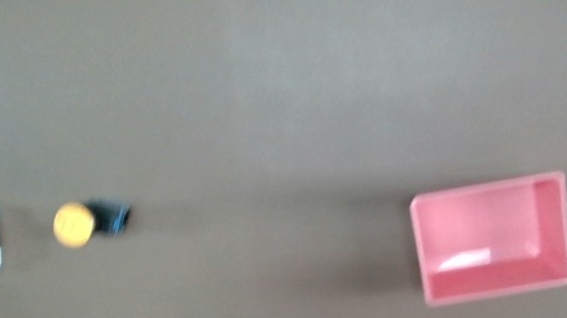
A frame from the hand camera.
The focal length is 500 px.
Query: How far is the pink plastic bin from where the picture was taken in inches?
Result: 21.5 in.
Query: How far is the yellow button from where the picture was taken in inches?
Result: 19.2 in.
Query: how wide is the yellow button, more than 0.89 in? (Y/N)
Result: Y.
